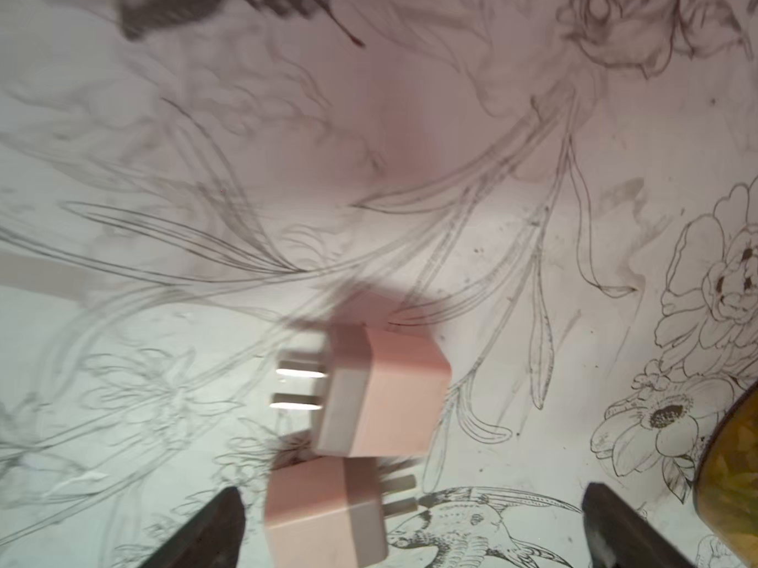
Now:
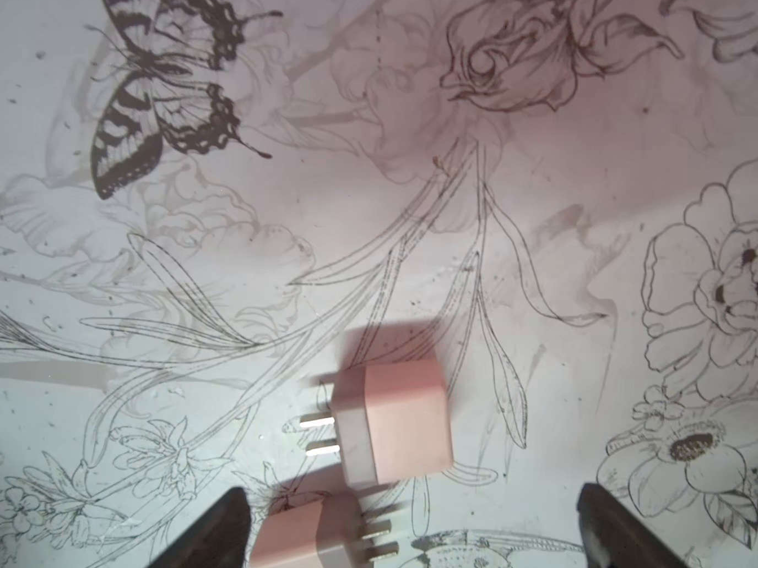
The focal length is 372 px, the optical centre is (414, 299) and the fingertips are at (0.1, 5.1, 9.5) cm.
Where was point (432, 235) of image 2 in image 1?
[510, 181]
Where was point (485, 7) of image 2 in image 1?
out of view
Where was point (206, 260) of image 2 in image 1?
[258, 156]
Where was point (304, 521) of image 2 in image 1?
[325, 475]
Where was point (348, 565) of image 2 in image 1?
[376, 522]
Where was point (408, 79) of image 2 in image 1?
[528, 0]
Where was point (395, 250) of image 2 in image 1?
[472, 189]
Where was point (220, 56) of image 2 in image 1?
out of view
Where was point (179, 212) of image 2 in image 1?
[234, 86]
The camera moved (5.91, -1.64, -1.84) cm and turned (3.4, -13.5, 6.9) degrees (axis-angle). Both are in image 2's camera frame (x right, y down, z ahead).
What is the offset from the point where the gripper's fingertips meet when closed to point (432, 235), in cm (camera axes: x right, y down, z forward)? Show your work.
In image 1: (510, 181)
Lens distortion: small
With the camera's turn undone = (510, 181) rotated by (-3.4, 13.5, -6.9) degrees = (593, 179)
Shift in x = 593 - 432 = 161 px
Pixels from centre = 593 - 414 = 179 px
Depth = (focal length × move right - pixels from centre × move ahead) / shift = (372 × 5.91 - 179 × (-1.84)) / 161 = (2198.52 - (-329.36)) / 161 = 2527.88 / 161 = 15.7 cm
Right of the camera ≈ 0.7 cm
Down from the camera ≈ -2.5 cm
Offset = (right, down, depth) - fingertips = (0.7, -2.5, 15.7) - (0.1, 5.1, 9.5) = (0.6, -7.6, 6.2) cm
Would the fingertips close on that exact spot? no
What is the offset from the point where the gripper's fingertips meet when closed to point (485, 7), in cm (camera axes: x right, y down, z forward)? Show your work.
In image 1: out of view, so can't triangulate
Depth by eye ≈ 13.5 cm
Right of the camera ≈ 2.6 cm
Down from the camera ≈ -9.9 cm
Offset = (right, down, depth) - fingertips = (2.6, -9.9, 13.5) - (0.1, 5.1, 9.5) = (2.5, -15.0, 4.0) cm
Would the fingertips close on that exact spot? no
